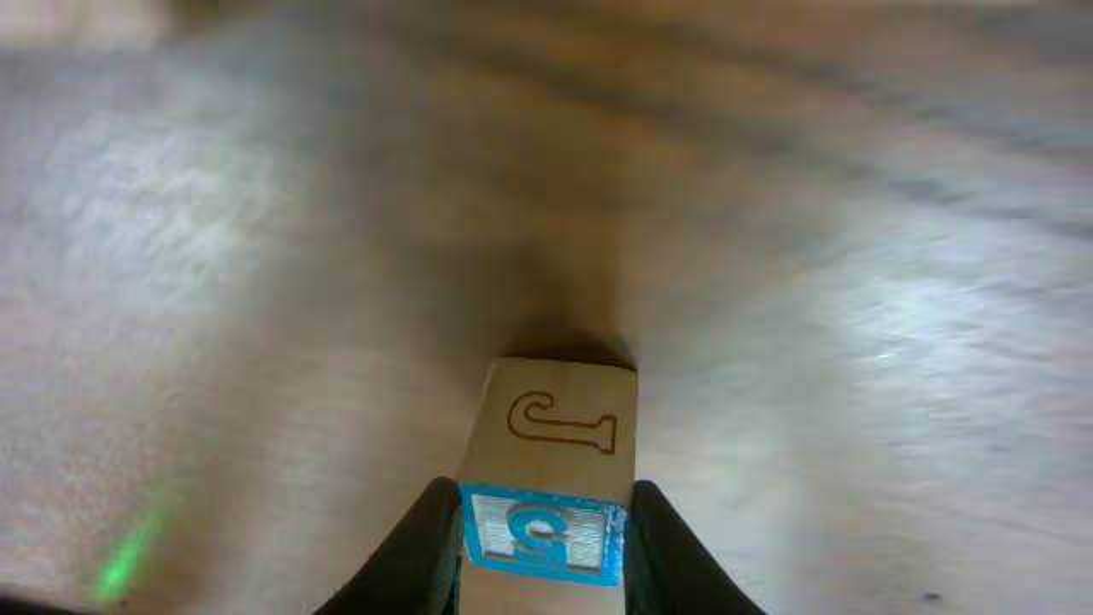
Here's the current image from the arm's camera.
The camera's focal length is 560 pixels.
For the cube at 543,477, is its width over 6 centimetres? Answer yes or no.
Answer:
No.
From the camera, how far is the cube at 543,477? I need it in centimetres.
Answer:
9.1 centimetres.
